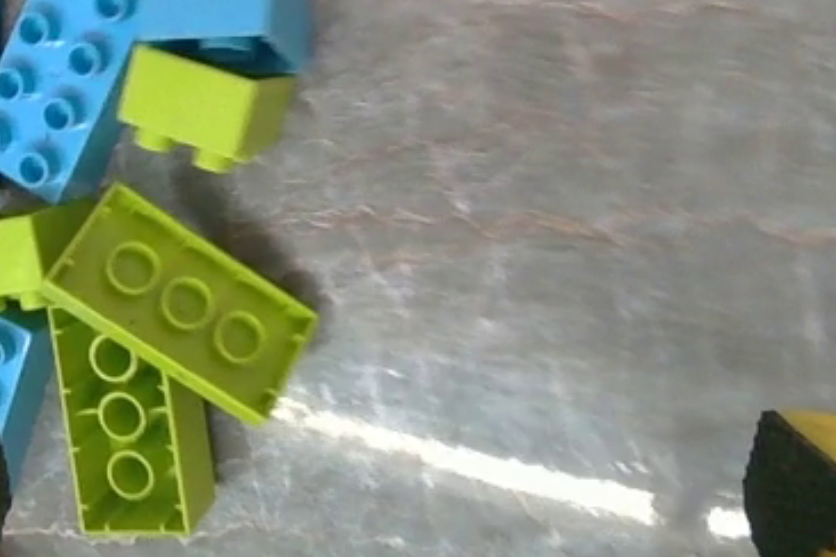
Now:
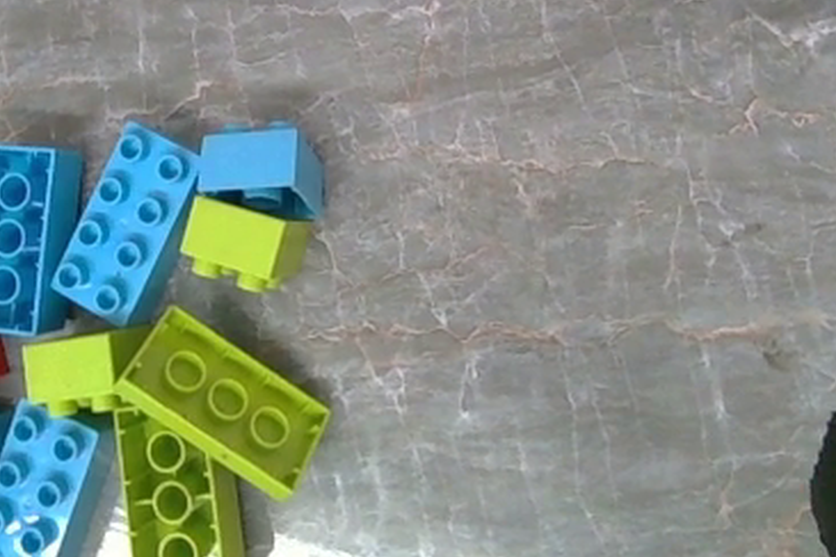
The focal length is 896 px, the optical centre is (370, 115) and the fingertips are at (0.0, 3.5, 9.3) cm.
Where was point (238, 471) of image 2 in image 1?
[199, 391]
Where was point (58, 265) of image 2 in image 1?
out of view
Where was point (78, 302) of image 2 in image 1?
[0, 170]
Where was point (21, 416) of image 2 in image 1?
out of view
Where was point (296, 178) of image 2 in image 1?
[270, 24]
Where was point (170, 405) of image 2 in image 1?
[112, 313]
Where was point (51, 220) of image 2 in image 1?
out of view
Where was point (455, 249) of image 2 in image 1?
[481, 117]
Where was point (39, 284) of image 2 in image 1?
out of view
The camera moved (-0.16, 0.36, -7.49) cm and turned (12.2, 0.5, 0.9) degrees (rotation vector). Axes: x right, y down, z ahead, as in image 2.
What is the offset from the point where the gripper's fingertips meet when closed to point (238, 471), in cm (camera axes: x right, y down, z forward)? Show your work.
Same point in image 1: (199, 391)
Lens distortion: small
Without the rotation = (199, 391) rotated by (-12.2, -0.5, -0.9) degrees = (180, 622)
Shift in y = 622 - 471 = 151 px
Pixels from centre = 622 - 115 = 507 px
Depth = (focal length × move down - pixels from centre × move ahead) / shift = (896 × 0.36 - 507 × (-7.49)) / 151 = (322.56 - (-3797.43)) / 151 = 4119.99 / 151 = 27.3 cm
Right of the camera = (x - centre x) × depth / focal length = (238 - 370) × 27.3 / 896 = -4.0 cm
Down from the camera = (y - centre y) × depth / focal length = (471 - 115) × 27.3 / 896 = 10.8 cm
Offset = (right, down, depth) - fingertips = (-4.0, 10.8, 27.3) - (0.0, 3.5, 9.3) = (-4.0, 7.3, 18.0) cm
If I closed now, would that point be between the fingertips? no
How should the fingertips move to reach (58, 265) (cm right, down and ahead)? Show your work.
Same point in image 1: out of view, so can't triangulate
Estimated depth ≈ 31.1 cm
Right of the camera = (x - centre x) × depth / focal length = (58 - 370) × 31.1 / 896 = -10.8 cm
Down from the camera = (y - centre y) × depth / focal length = (265 - 115) × 31.1 / 896 = 5.2 cm
Offset = (right, down, depth) - fingertips = (-10.8, 5.2, 31.1) - (0.0, 3.5, 9.3) = (-10.8, 1.7, 21.8) cm
If I closed now, would that point be between the fingertips? no
